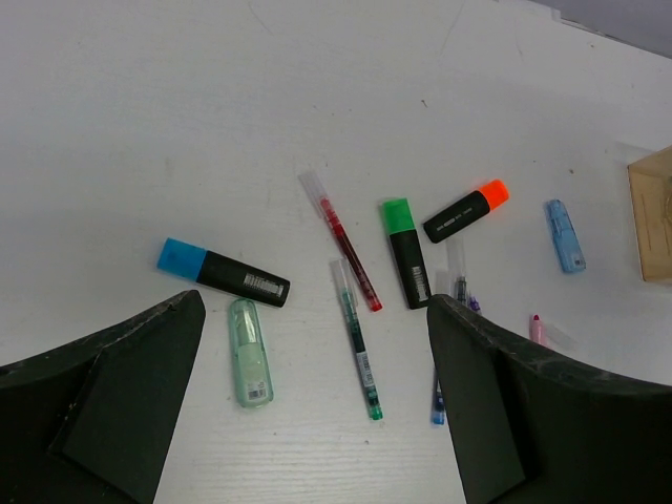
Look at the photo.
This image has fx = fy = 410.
By my estimate, the spot at (x=161, y=358) is 11 cm from the camera.
By my estimate, the spot at (x=129, y=391) is 10 cm from the camera.
By my estimate, the spot at (x=41, y=282) is 30 cm from the camera.
